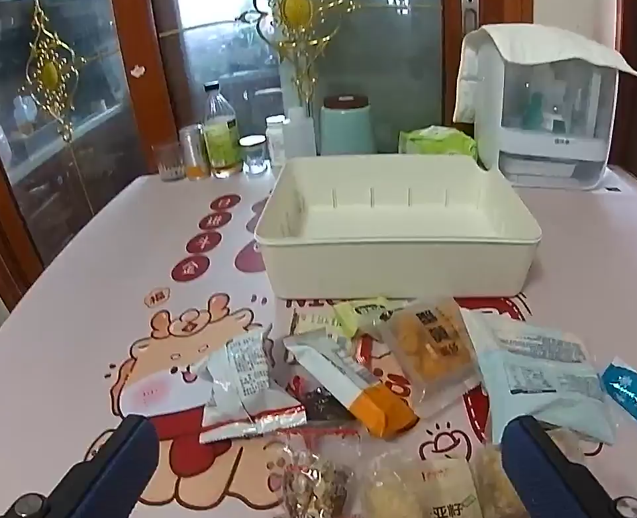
Question: Compare the depth of the spot at pixel (x=588, y=96) and the spot at pixel (x=233, y=175). Which is farther?
Answer: The spot at pixel (x=233, y=175) is further.

Question: Estimate the camera's range to the spot at pixel (x=632, y=446). Report lengths in mm. Roughly is fine.
Answer: 258 millimetres from the camera.

Question: Camera-to-spot at pixel (x=624, y=357) range in mm? Roughly is fine.
Answer: It's about 344 millimetres away.

Question: Find the depth of the spot at pixel (x=561, y=124). Report lengths in mm. Roughly is fine.
Answer: I'd say 608 millimetres.

